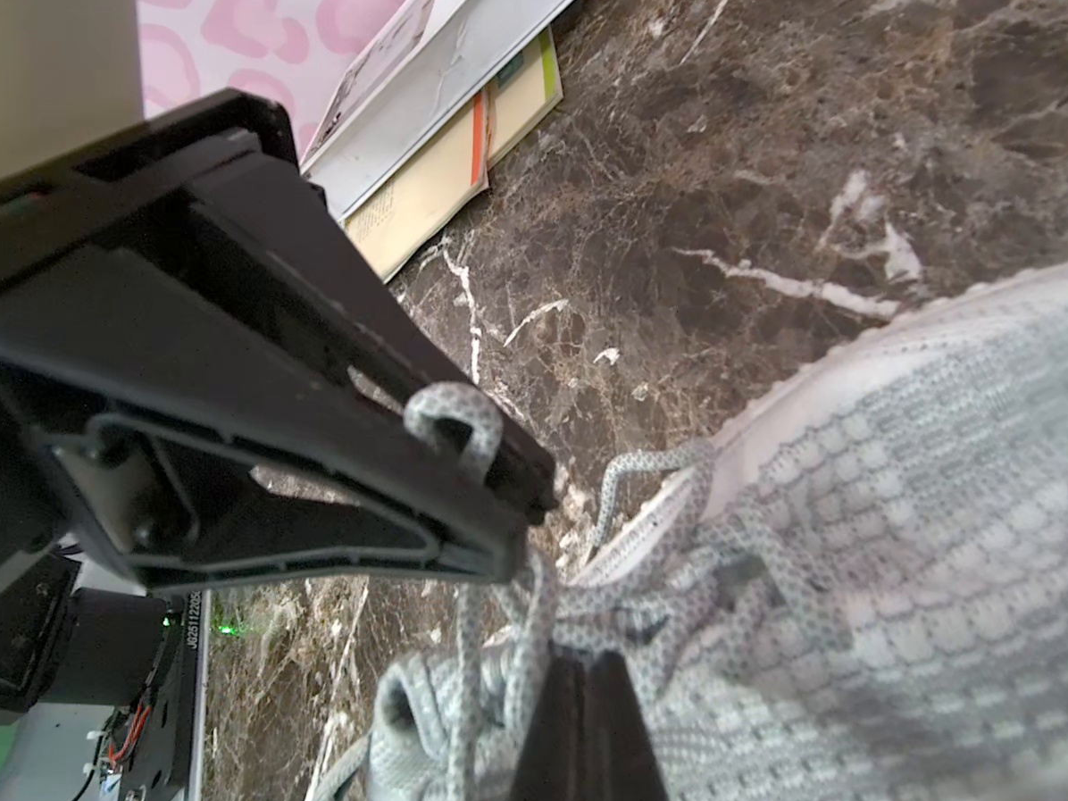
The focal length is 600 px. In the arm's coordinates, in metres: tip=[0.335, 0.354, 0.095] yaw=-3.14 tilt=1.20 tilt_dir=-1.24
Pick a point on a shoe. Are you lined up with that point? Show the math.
Shoe: pixel (1018, 562)
Going straight down, the gripper lands at: (797, 735)
Gap right in the image: about 0.061 m
Gap up in the image: about 0.017 m
Image right, in the arm's axes = (cos(yaw), sin(yaw)) = (cos(-3.14), sin(-3.14)) = (-1.000, -0.002)
Image up, in the arm's axes = (-sin(yaw), cos(yaw)) = (0.002, -1.000)
Move = gap right * image right + gap up * image up = 0.061 * (-1.000, -0.002) + 0.017 * (0.002, -1.000) = (-0.061, -0.017) m
Target = tip + move = (0.335, 0.354) + (-0.061, -0.017) = (0.274, 0.337) m
Length of the move = sqrt((-0.061)^2 + (-0.017)^2) = 0.063 m
Lined up (within 0.02 m)? 0.063 >= 0.02, so no
